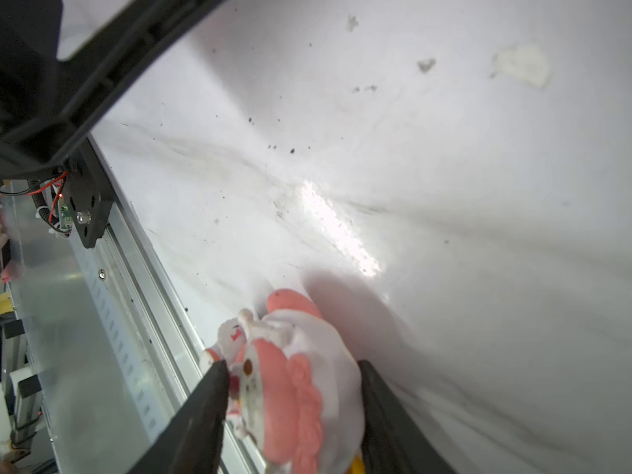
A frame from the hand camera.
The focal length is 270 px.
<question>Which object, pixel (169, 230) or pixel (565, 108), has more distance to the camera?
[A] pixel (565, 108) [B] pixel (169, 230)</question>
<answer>[B] pixel (169, 230)</answer>
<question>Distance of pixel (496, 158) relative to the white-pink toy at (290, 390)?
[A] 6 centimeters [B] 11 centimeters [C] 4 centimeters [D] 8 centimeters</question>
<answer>[D] 8 centimeters</answer>
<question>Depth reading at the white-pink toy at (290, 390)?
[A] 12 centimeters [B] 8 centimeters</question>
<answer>[B] 8 centimeters</answer>
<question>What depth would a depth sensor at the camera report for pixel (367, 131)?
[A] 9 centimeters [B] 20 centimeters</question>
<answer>[A] 9 centimeters</answer>
